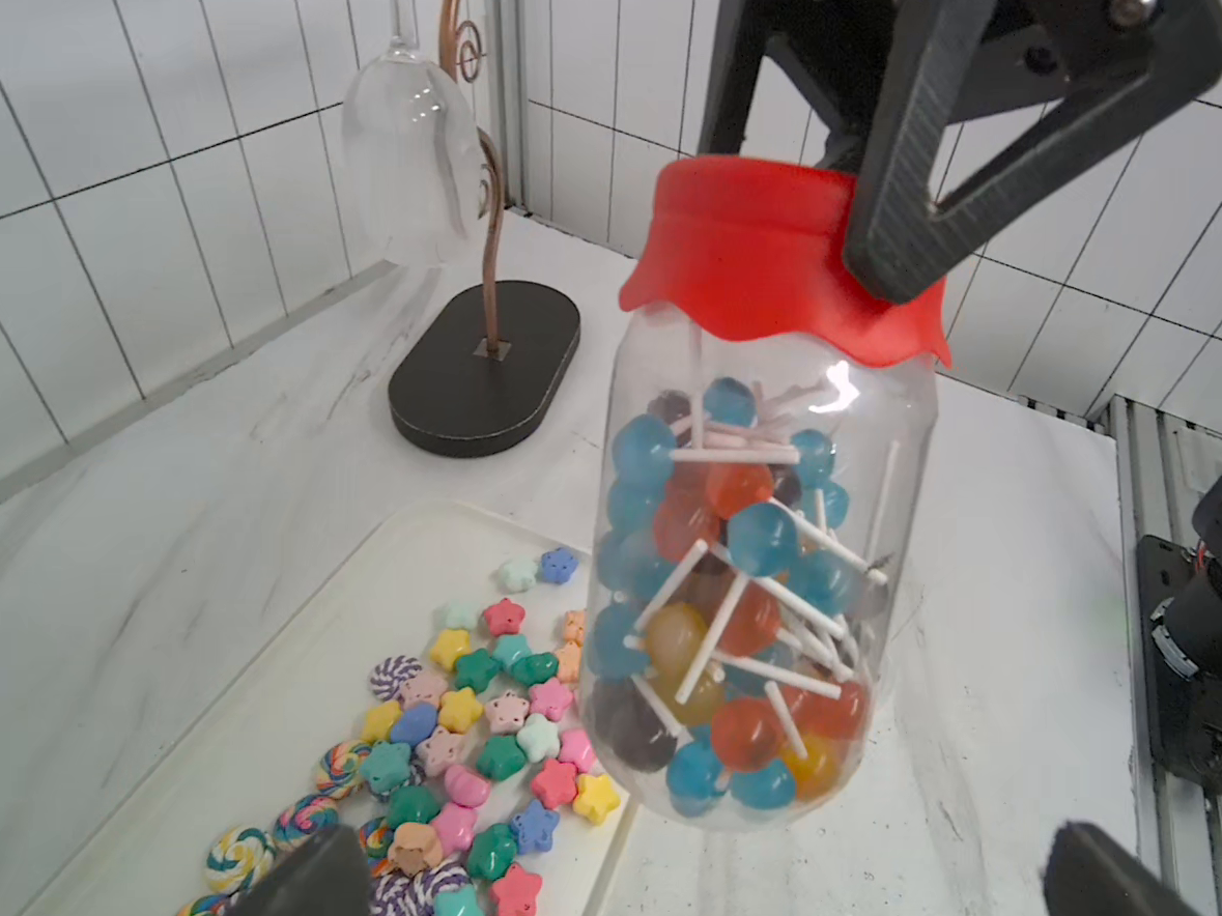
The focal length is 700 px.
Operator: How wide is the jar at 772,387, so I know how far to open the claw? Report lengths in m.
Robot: 0.066 m.
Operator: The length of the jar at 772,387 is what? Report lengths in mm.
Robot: 123 mm.
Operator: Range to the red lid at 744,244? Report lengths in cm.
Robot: 12.6 cm.
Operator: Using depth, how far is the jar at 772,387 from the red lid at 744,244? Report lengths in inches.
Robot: 1.0 in.
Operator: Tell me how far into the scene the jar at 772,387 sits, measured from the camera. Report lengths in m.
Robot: 0.130 m.
